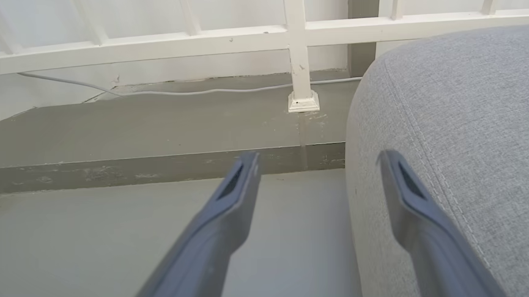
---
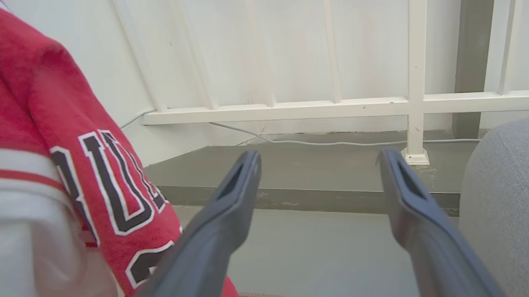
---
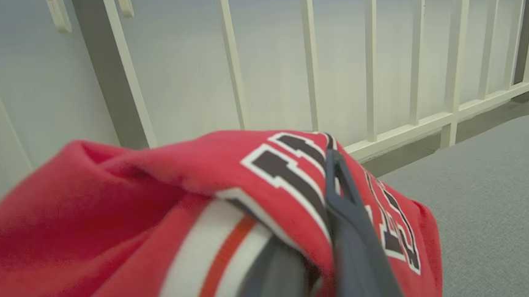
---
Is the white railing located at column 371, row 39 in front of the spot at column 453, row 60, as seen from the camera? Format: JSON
{"result": true}
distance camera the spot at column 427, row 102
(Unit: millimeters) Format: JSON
{"result_mm": 1018}
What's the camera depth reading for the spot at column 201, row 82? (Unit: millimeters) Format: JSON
{"result_mm": 779}
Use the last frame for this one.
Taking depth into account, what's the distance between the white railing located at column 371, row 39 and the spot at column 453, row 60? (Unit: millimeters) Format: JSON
{"result_mm": 419}
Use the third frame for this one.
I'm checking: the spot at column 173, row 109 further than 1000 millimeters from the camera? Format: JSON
{"result": false}
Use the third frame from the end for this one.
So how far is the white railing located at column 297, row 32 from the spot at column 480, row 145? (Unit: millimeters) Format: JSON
{"result_mm": 468}
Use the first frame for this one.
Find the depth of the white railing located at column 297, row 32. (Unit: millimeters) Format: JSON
{"result_mm": 577}
